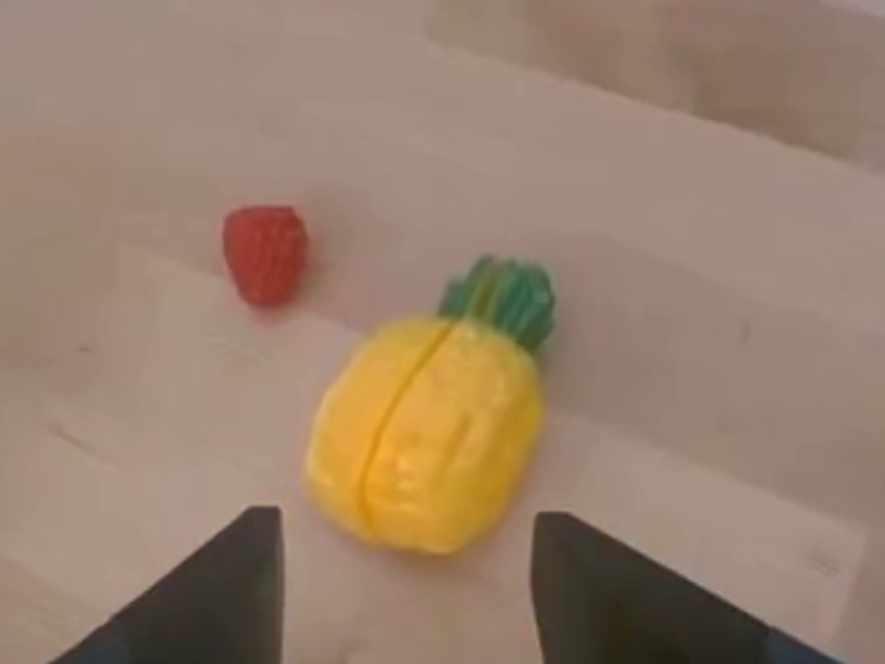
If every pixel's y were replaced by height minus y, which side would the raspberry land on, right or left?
left
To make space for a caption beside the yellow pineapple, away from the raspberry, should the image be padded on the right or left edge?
right
